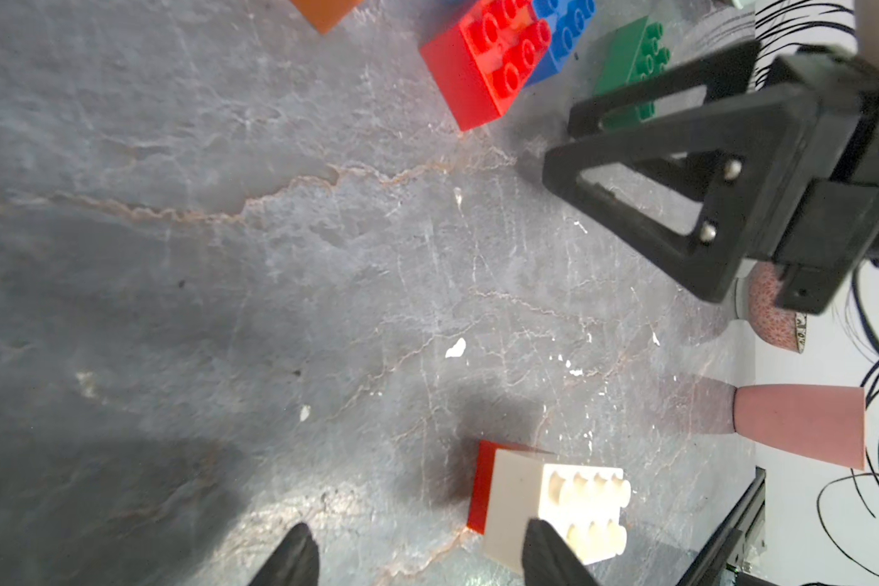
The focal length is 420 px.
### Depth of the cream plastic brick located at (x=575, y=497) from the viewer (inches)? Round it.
5

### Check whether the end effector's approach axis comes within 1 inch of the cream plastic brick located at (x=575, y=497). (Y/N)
N

